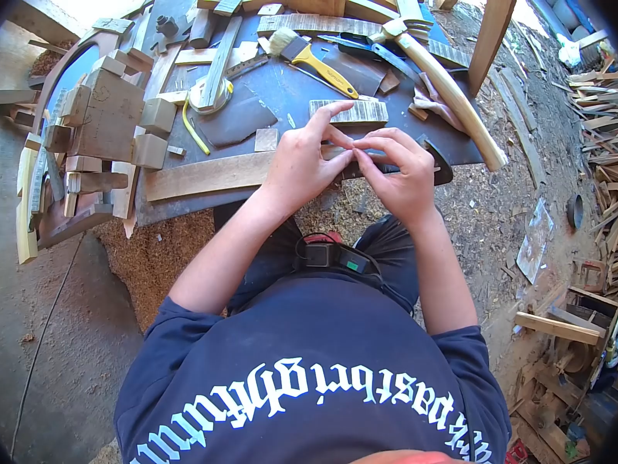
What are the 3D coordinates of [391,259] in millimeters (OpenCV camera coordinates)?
(209, 68, 577)

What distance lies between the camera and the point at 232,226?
11.23 inches

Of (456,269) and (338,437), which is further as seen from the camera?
(456,269)

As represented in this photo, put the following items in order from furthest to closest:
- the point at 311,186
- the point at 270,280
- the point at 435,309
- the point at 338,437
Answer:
the point at 270,280
the point at 435,309
the point at 311,186
the point at 338,437

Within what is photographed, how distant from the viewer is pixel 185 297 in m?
0.283

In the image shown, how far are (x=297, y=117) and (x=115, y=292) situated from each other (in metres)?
1.306

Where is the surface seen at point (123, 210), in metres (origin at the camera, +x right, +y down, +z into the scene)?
(-0.331, -0.041, 0.328)

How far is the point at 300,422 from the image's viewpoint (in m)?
0.135

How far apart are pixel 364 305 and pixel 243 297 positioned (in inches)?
10.33

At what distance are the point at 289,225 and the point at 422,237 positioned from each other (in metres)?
0.314

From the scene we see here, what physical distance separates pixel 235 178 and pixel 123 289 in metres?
1.191

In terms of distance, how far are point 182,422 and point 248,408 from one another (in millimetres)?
61

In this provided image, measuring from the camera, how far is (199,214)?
992mm

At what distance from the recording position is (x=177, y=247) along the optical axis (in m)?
1.026

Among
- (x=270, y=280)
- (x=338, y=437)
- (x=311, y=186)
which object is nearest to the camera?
(x=338, y=437)

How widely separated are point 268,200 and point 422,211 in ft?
0.607

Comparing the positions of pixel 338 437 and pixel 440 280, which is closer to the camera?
pixel 338 437

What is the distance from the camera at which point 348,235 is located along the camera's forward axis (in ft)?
3.547

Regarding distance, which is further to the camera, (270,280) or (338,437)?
(270,280)

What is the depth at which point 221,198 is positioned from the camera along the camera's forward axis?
1.112 ft

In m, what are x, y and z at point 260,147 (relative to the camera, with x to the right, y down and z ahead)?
(-0.068, -0.120, 0.321)

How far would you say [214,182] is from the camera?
32.6cm

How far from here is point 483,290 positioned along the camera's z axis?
3.826 feet
